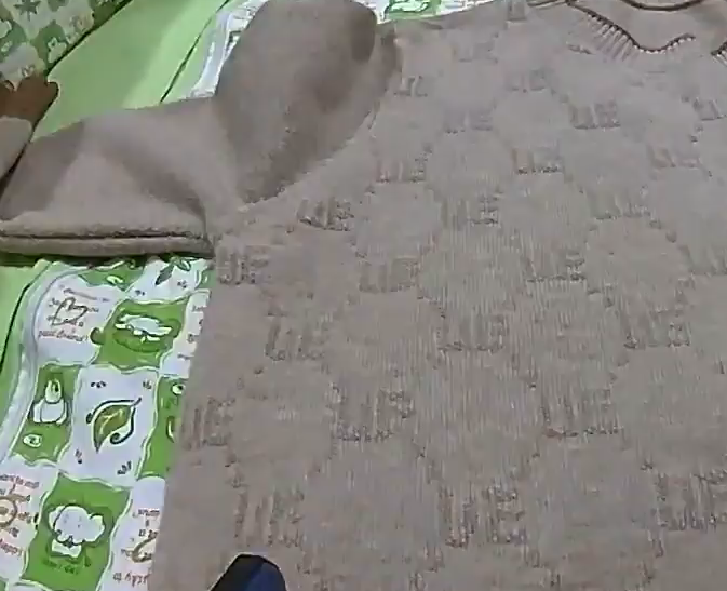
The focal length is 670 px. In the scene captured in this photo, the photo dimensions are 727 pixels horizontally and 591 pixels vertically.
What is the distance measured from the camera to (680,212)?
0.27 meters

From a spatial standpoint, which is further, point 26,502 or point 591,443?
point 26,502

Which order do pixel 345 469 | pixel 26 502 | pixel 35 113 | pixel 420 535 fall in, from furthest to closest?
pixel 35 113 → pixel 26 502 → pixel 345 469 → pixel 420 535

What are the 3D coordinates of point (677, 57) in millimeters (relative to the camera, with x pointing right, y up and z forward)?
(178, 149, 350)

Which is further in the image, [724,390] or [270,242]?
[270,242]

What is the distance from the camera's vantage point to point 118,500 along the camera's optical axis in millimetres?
228

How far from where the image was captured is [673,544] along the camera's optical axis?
0.17 metres

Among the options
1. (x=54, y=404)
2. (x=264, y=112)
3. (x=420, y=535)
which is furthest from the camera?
(x=264, y=112)

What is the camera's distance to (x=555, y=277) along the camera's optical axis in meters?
0.25

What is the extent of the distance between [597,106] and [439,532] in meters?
0.24

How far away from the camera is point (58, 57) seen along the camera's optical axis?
1.817 feet

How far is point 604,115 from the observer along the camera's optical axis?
323 millimetres

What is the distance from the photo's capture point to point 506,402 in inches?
8.44

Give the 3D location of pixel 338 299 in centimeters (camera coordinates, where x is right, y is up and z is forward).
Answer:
(-1.0, -0.2, 26.4)

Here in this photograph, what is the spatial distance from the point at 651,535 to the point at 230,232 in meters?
0.22

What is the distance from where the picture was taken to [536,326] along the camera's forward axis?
0.24 metres

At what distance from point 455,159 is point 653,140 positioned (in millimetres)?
99

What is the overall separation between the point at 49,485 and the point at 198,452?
0.07 meters

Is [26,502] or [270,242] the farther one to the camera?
[270,242]

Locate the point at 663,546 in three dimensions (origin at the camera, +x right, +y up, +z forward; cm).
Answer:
(8.4, -7.2, 16.6)

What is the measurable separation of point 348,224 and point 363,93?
0.359 ft

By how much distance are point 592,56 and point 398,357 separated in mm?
237

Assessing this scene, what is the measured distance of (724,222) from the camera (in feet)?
0.85
